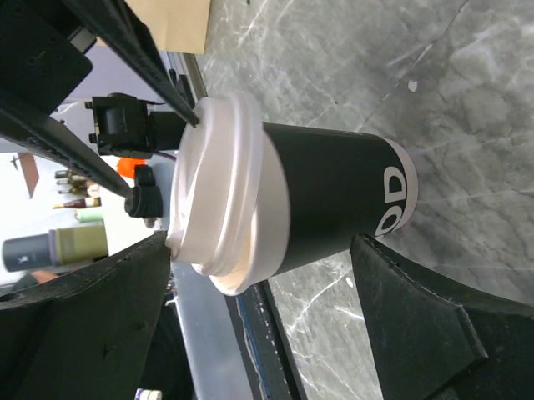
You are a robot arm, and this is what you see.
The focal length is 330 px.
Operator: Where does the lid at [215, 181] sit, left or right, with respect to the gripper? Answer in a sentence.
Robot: To grasp the lid at [215, 181], the jaws have to slide left.
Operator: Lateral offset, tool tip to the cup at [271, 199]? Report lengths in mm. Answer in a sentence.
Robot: In the left-right direction, the cup at [271, 199] is displaced from the claw by 5 mm to the right.
